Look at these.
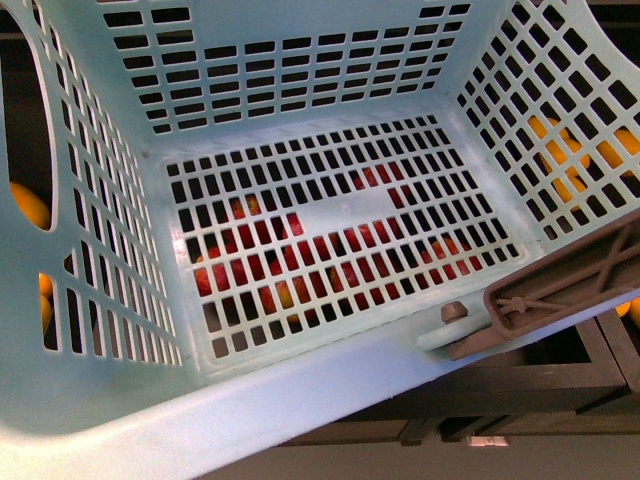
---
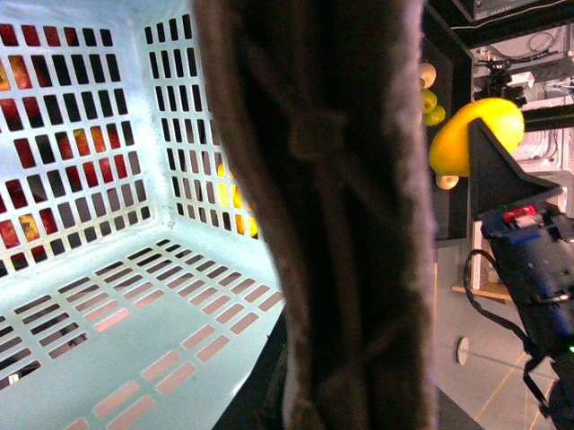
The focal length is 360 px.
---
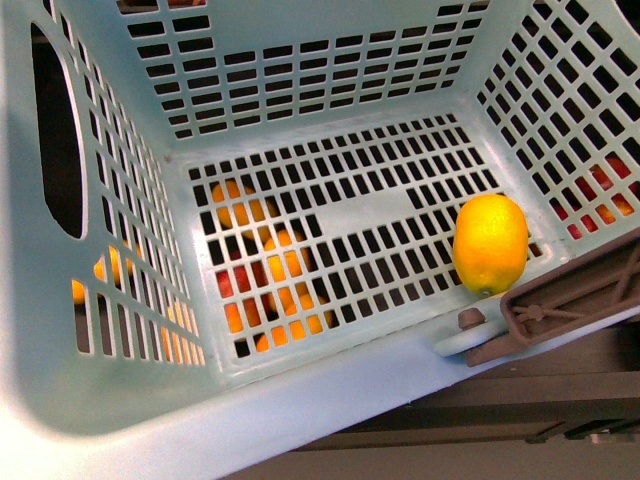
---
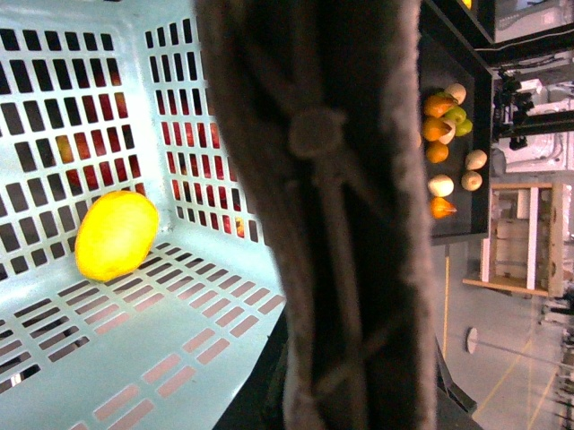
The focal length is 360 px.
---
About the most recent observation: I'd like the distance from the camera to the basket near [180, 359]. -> 22.8 cm.
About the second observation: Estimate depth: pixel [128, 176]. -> It's roughly 31.5 cm from the lens.
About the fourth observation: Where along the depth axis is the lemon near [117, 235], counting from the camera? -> That's 28.7 cm.
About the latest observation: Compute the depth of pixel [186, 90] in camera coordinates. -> Estimated at 29.4 cm.
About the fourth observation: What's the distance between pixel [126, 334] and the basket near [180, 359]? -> I get 4.8 cm.
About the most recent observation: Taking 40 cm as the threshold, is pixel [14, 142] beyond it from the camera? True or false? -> False
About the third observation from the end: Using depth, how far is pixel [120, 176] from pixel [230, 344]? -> 17.9 cm
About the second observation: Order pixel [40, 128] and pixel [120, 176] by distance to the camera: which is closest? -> Should be pixel [40, 128].
